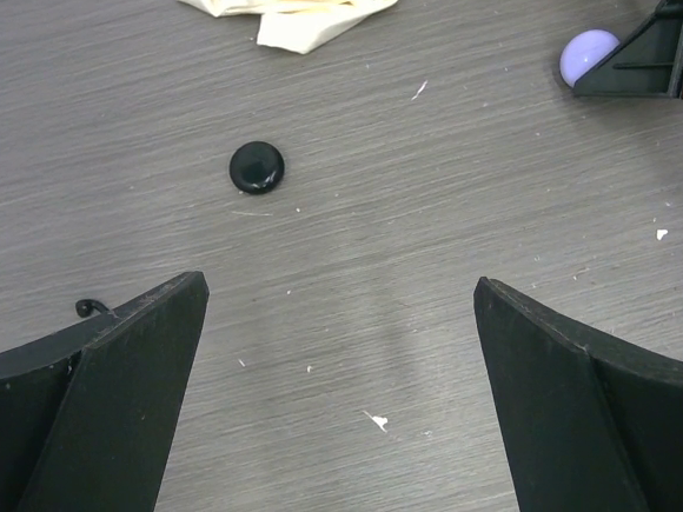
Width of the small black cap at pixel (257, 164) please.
The small black cap at pixel (257, 164): about 47 mm.
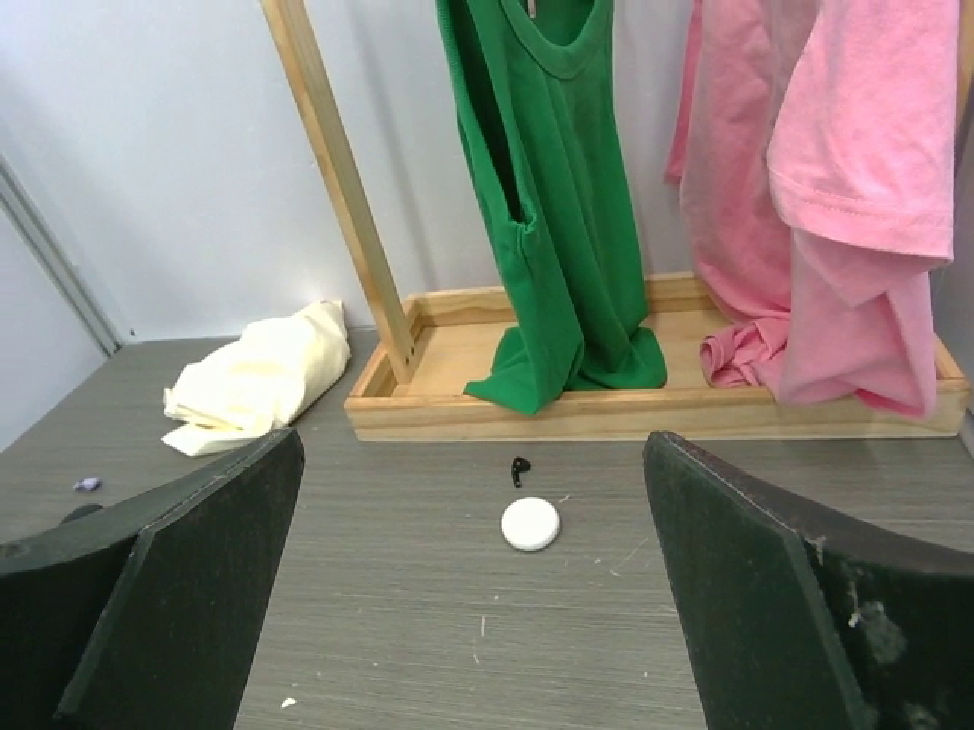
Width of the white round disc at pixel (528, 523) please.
The white round disc at pixel (528, 523): about 50 mm.
